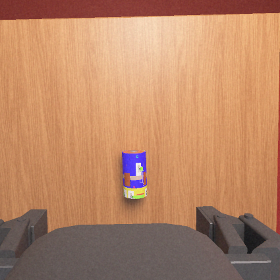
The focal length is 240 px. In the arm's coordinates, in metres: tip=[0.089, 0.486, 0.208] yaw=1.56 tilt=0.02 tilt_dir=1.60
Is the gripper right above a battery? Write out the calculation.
Battery: at (134, 174)
Where the gripper would land: (118, 161)
Offset right in the image ~ 0.020 m
Offset up in the image ~ -0.011 m
Image right, in the arm's axes = (cos(yaw), sin(yaw)) = (cos(1.56), sin(1.56)) = (0.011, 1.000)
Image up, in the arm's axes = (-sin(yaw), cos(yaw)) = (-1.000, 0.011)
Move = offset right * image right + offset up * image up = 0.020 * (0.011, 1.000) + (-0.011) * (-1.000, 0.011) = (0.011, 0.020) m
Target = tip + move = (0.089, 0.486) + (0.011, 0.020) = (0.100, 0.506) m
Distance to move = sqrt(0.011**2 + 0.020**2) = 0.023 m
Lined up (within 0.02 m)? 0.023 >= 0.02, so no
